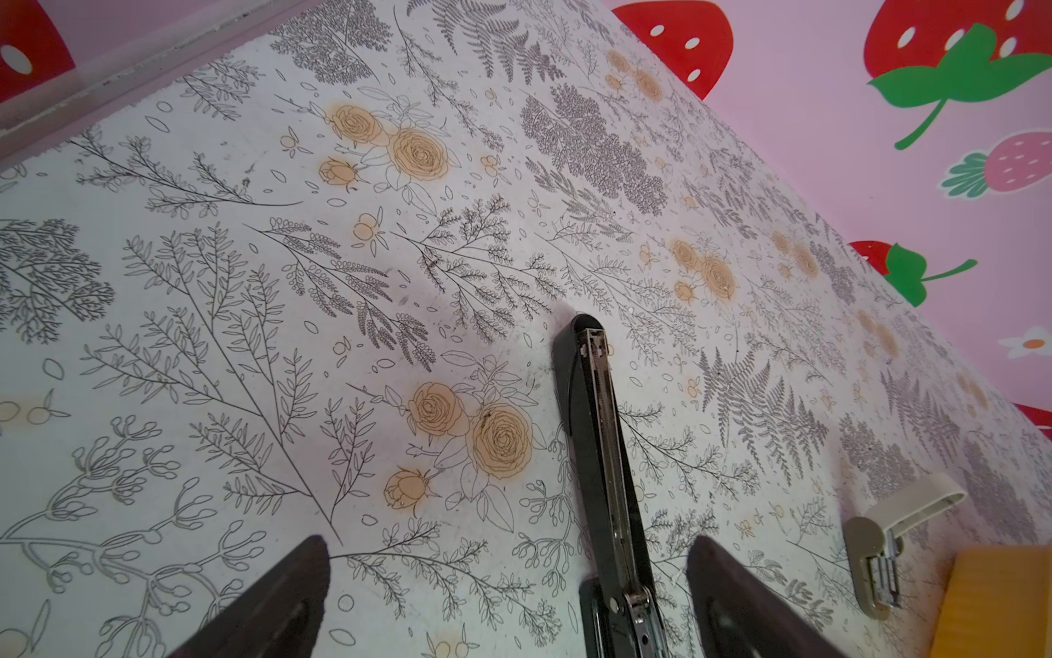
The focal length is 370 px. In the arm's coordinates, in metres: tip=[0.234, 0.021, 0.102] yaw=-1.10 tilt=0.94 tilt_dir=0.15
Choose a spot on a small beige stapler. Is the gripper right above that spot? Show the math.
Small beige stapler: at (874, 531)
Spot straight below the gripper: (425, 537)
Error right in the picture ≈ 0.344 m
Error up in the picture ≈ -0.005 m
Picture right, in the arm's axes = (cos(yaw), sin(yaw)) = (cos(-1.10), sin(-1.10)) = (0.454, -0.891)
Picture up, in the arm's axes = (-sin(yaw), cos(yaw)) = (0.891, 0.454)
Move = error right × picture right + error up × picture up = 0.344 × (0.454, -0.891) + (-0.005) × (0.891, 0.454) = (0.152, -0.309) m
Target = tip + move = (0.234, 0.021) + (0.152, -0.309) = (0.386, -0.288) m
Distance to move = √(0.152² + (-0.309)²) = 0.344 m
Lined up (within 0.02 m)? 0.344 ≥ 0.02, so no
